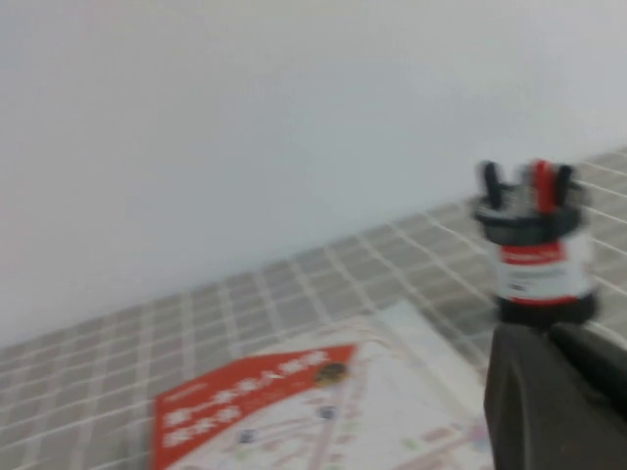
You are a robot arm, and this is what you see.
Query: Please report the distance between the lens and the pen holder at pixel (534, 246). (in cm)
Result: 45.9
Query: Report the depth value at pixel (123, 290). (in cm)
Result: 77.1
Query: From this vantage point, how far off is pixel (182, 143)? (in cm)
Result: 72.0
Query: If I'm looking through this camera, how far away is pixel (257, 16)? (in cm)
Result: 68.8
